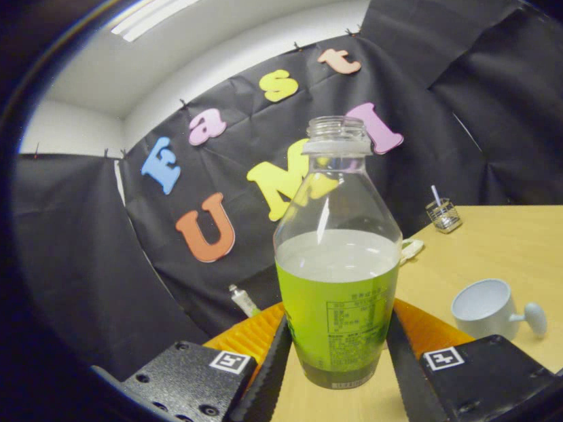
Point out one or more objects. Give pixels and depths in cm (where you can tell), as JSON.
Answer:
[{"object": "clear uncapped bottle", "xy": [337, 282]}, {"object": "small white tube", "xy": [244, 300], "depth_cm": 68.8}, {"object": "pale cup", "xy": [486, 309]}, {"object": "wooden table", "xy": [537, 248]}, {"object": "orange ribbed coaster", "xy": [428, 330], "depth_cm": 7.7}, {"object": "small wire holder", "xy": [443, 216]}]

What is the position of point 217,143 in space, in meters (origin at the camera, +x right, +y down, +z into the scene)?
(-0.344, -0.388, 1.045)

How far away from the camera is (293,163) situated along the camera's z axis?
941 millimetres

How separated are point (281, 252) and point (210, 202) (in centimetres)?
98.9

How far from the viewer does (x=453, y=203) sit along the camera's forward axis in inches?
28.59

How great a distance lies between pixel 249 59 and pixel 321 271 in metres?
1.541

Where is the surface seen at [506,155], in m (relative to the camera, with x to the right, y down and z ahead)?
(0.961, -0.302, 0.533)

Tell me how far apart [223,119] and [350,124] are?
1141 millimetres

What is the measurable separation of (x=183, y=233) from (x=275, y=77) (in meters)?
1.050

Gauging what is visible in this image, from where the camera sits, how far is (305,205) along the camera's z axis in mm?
100

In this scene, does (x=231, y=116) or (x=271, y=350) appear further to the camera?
(x=231, y=116)

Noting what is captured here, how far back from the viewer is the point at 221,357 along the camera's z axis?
7.0 cm

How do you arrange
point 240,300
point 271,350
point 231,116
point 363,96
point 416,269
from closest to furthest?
point 271,350
point 416,269
point 240,300
point 363,96
point 231,116

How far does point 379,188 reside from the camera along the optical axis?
2.677ft

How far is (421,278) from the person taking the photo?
0.414 m

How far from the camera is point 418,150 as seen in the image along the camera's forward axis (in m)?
0.778

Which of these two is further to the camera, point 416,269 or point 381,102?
point 381,102

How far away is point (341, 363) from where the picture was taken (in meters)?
0.094
